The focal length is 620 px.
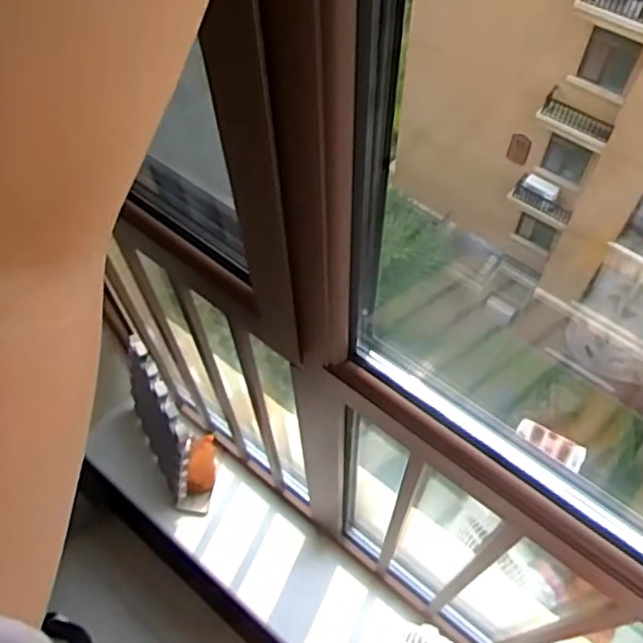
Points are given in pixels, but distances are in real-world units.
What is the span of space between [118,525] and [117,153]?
1.78 m

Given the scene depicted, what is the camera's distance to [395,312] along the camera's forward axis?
2.26m

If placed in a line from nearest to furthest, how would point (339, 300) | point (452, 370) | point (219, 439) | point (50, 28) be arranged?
point (50, 28), point (339, 300), point (219, 439), point (452, 370)

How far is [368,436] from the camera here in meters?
1.44

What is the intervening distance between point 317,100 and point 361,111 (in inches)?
1.28

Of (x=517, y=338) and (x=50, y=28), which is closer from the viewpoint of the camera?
(x=50, y=28)

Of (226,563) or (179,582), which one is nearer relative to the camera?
(226,563)

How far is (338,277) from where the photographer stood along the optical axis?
54.8 centimetres

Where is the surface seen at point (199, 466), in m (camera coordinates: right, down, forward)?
(-0.300, 0.355, 1.521)

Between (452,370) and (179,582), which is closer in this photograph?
(179,582)

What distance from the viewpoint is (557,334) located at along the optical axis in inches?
80.23

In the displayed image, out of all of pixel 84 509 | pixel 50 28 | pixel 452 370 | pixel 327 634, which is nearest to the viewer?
pixel 50 28

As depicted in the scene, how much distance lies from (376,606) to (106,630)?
81.2 cm

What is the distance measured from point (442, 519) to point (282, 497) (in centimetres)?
38.4

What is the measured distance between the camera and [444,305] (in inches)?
94.05

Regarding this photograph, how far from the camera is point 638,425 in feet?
5.04

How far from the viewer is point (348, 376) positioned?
0.68 m

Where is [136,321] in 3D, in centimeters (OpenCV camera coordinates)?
(-37.8, 0.1, 126.9)

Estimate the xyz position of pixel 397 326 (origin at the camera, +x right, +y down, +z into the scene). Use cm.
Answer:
(27.9, 1.9, 227.6)

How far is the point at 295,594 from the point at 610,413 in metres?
0.89

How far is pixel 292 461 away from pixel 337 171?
1059 millimetres

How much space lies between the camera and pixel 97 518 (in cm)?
174.6

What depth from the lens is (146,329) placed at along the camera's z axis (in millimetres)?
1282
